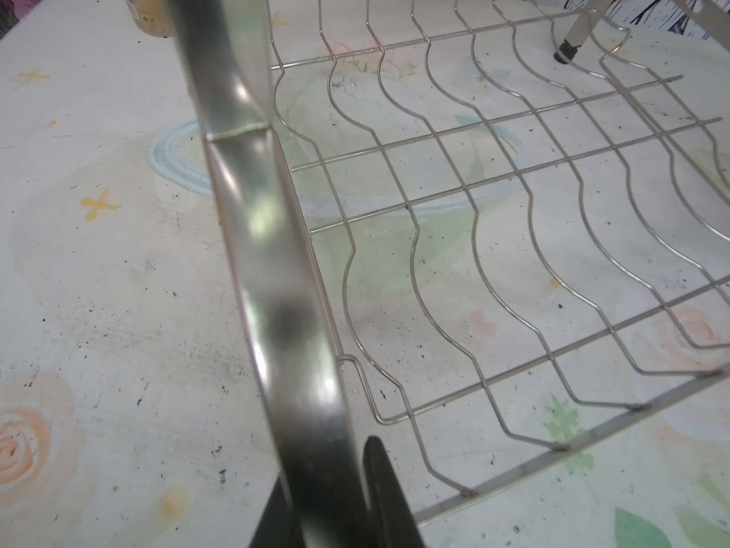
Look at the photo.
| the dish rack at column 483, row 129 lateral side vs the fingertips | Right |
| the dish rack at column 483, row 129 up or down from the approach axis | Up |
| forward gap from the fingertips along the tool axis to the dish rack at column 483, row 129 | 22 centimetres |
